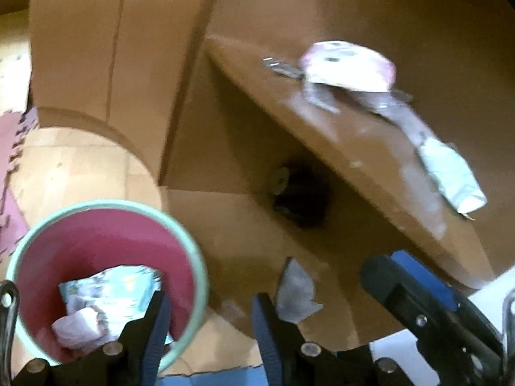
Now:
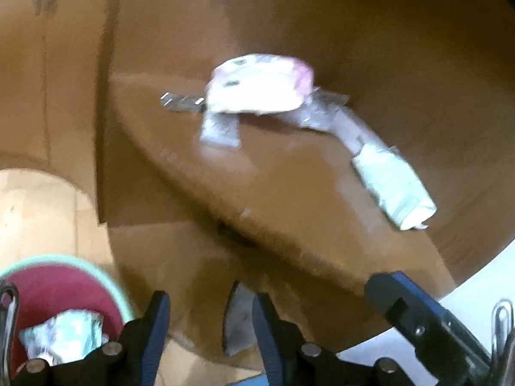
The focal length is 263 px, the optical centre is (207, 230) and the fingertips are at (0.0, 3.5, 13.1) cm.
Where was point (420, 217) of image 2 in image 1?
[473, 205]
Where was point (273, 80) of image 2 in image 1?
[366, 64]
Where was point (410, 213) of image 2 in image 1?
[465, 200]
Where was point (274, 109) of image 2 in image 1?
[364, 89]
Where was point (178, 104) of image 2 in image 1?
[281, 68]
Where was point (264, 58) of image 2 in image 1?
[355, 45]
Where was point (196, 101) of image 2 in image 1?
[294, 69]
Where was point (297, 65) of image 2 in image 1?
[382, 57]
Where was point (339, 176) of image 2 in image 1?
[404, 162]
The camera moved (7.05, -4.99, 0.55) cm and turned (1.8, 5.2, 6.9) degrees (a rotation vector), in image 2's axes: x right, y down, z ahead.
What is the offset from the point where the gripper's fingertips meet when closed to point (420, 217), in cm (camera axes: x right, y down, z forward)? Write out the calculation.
Match in image 1: (473, 205)
Lens distortion: too large to triangulate
Estimated depth ≈ 22.5 cm
Right of the camera ≈ 24.2 cm
Down from the camera ≈ -1.5 cm
From the fingertips = (right, down, depth) - fingertips = (24.2, -1.5, 22.5) - (0.0, 3.5, 13.1) = (24.2, -5.0, 9.4) cm
Between the fingers? no
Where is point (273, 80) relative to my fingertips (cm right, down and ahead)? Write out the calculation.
Match in image 1: (366, 64)
Lens distortion: too large to triangulate
Estimated depth ≈ 23.0 cm
Right of the camera ≈ 6.7 cm
Down from the camera ≈ -15.2 cm
From the fingertips = (right, down, depth) - fingertips = (6.7, -15.2, 23.0) - (0.0, 3.5, 13.1) = (6.7, -18.7, 9.9) cm
Between the fingers? no
